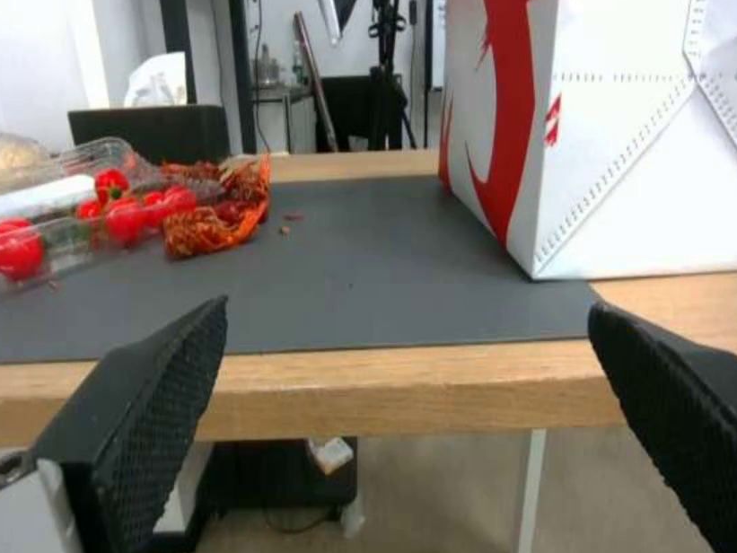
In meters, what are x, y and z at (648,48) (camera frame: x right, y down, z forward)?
(0.165, -0.101, 0.257)

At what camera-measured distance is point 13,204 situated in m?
0.403

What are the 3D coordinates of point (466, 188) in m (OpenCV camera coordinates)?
(0.092, -0.062, 0.413)

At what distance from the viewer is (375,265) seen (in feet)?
1.064

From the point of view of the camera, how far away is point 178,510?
1090 millimetres

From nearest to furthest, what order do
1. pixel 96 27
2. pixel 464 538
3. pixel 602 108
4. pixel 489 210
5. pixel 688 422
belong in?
1. pixel 688 422
2. pixel 602 108
3. pixel 489 210
4. pixel 96 27
5. pixel 464 538

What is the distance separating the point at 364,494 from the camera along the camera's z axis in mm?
1245

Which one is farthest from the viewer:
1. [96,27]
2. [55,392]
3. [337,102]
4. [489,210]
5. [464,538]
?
[337,102]

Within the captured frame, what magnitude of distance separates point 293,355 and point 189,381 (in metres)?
0.130

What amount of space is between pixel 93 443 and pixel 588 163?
277 mm

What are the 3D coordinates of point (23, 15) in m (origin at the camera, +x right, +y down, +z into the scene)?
(-0.579, -0.329, 0.736)

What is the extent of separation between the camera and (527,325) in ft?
0.778

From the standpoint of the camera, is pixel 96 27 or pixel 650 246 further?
pixel 96 27

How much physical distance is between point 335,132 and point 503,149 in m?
2.535

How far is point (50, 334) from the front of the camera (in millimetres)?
259

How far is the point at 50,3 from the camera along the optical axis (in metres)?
0.730

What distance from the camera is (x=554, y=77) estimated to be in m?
0.253

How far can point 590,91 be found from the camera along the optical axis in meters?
0.257

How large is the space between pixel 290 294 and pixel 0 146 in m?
0.475

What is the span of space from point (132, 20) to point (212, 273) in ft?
2.577

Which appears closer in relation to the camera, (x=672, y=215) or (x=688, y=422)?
(x=688, y=422)

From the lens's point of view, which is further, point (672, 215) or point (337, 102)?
point (337, 102)

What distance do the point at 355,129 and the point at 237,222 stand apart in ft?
7.817
